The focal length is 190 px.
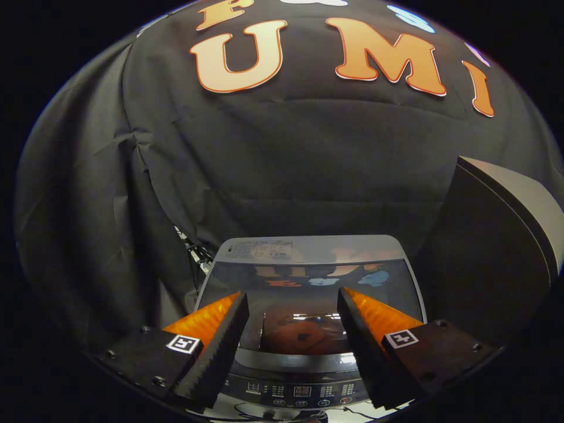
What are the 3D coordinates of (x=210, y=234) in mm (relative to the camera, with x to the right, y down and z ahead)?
(-308, 111, 778)

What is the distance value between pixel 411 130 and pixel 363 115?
15.5 centimetres

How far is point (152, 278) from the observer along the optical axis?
58.0cm

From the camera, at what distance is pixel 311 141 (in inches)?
19.71

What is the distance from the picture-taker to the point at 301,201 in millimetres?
626

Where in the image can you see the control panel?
[298, 390]

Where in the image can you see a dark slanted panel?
(497, 235)

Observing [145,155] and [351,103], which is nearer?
[351,103]

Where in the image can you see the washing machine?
(309, 282)

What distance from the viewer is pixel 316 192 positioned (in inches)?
23.52

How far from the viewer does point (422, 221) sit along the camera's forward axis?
1.920ft

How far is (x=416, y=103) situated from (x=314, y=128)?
0.326 m

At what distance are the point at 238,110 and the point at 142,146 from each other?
0.352 meters

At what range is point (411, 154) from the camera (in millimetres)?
458

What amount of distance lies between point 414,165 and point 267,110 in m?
0.475

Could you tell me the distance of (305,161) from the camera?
0.542 m

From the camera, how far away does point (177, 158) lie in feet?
1.943

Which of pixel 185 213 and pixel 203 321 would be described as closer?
pixel 203 321

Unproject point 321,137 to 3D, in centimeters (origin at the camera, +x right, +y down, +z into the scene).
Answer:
(10.5, -23.5, 48.9)
